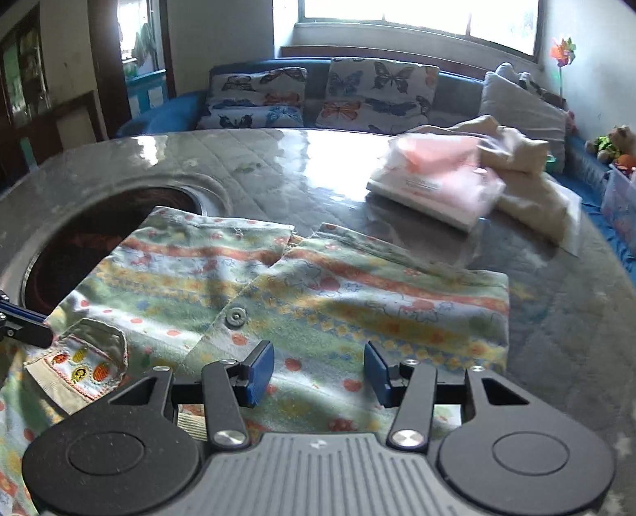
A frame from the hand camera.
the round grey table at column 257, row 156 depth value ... 0.395 metres.
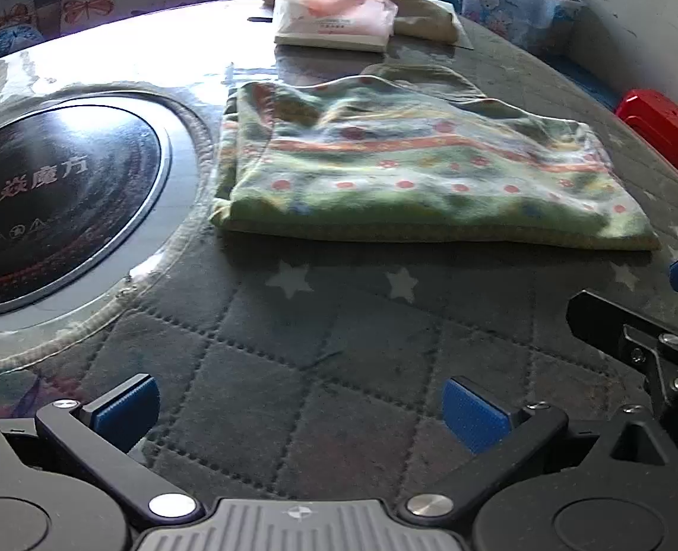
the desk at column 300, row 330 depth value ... 0.209 metres.
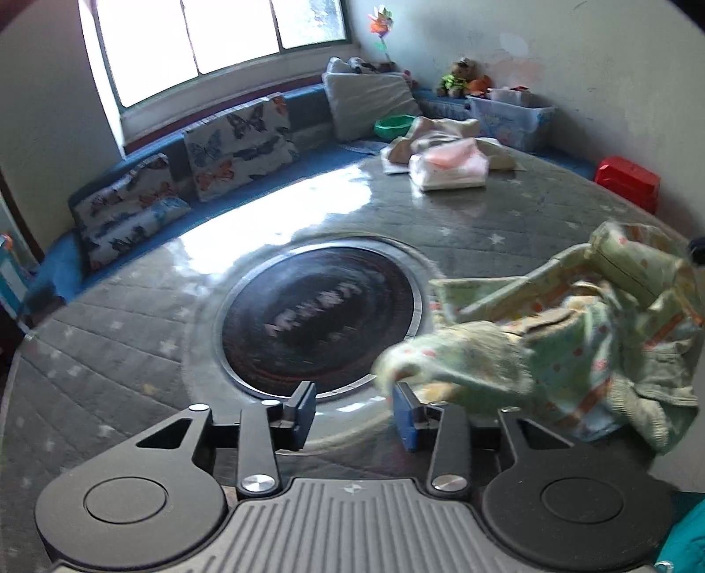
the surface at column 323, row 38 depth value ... 2.167 metres.
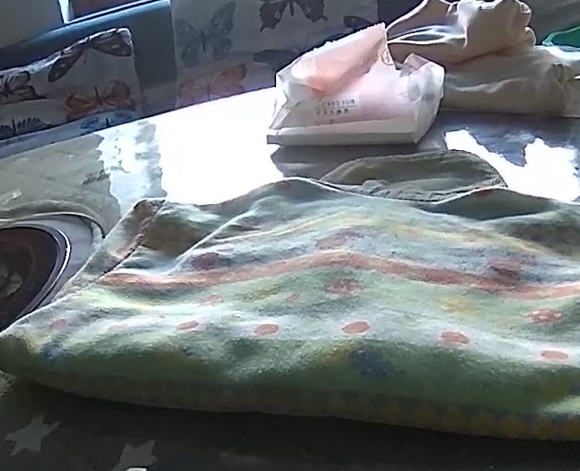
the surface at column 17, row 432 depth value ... 0.263 metres.
